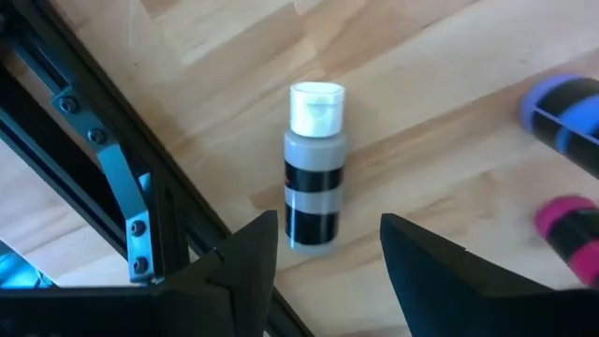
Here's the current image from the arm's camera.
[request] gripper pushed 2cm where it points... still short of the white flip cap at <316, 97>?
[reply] yep
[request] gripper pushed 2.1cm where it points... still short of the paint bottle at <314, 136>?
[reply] yep
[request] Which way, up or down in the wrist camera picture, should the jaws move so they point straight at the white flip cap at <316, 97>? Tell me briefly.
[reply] Move the hand up.
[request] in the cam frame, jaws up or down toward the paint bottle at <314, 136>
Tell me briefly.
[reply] Up, as the camera sees it.
